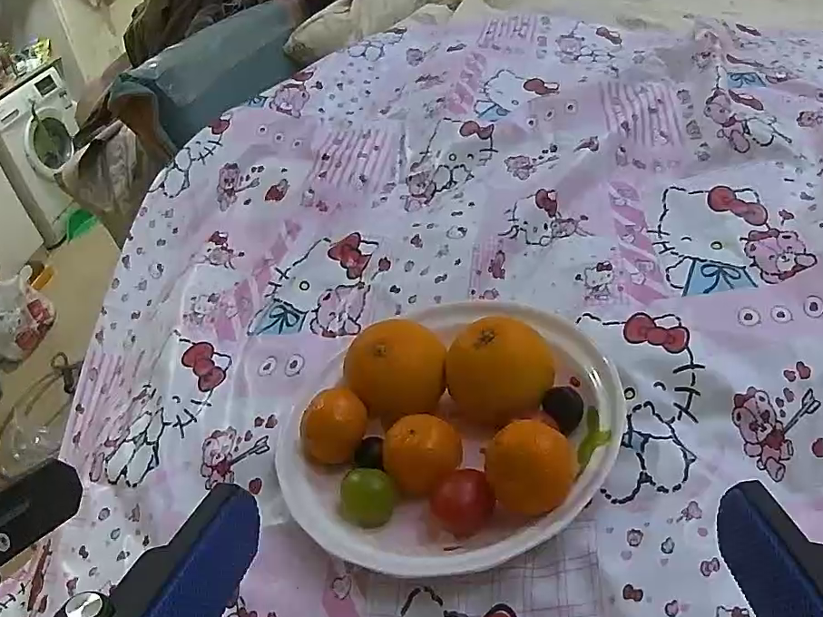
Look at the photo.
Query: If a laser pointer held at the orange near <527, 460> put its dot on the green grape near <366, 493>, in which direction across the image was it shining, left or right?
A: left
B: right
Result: A
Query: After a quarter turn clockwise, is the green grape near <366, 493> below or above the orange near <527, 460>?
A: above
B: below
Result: A
